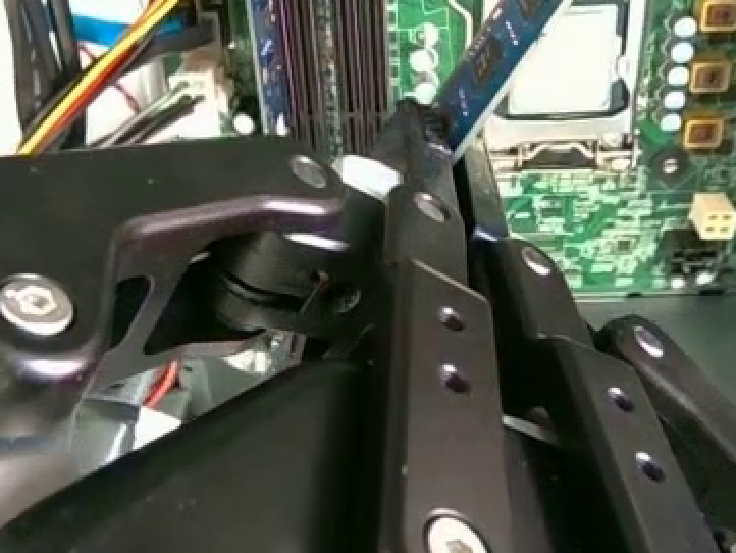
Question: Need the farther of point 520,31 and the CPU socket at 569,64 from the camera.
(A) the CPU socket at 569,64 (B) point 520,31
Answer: (A)

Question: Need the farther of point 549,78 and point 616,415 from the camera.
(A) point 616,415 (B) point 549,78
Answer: (B)

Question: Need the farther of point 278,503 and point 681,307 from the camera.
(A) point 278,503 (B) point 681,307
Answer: (B)

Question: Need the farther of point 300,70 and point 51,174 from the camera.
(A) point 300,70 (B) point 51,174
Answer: (A)

